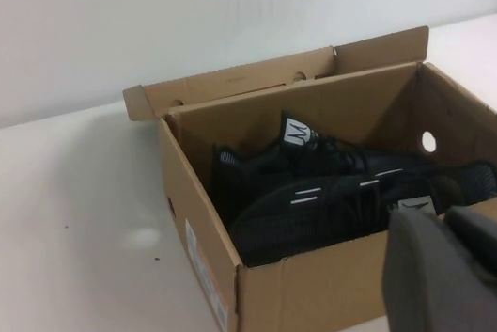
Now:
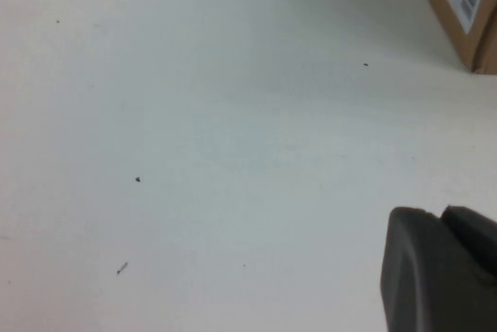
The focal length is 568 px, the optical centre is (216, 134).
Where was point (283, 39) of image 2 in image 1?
out of view
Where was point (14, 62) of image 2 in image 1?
out of view
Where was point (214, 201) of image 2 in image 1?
out of view
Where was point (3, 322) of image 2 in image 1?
out of view
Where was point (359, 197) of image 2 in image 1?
out of view
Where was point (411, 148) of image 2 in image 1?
out of view
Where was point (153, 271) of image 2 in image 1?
out of view
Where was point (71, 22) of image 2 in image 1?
out of view
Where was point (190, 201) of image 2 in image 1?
out of view
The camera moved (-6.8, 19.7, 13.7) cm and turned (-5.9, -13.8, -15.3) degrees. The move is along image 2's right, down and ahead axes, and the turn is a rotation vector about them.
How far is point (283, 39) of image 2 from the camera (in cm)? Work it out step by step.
Same point in image 1: out of view, so can't triangulate
Depth by eye ≈ 36.7 cm
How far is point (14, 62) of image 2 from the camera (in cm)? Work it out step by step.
Same point in image 1: out of view, so can't triangulate
Depth by eye ≈ 33.3 cm
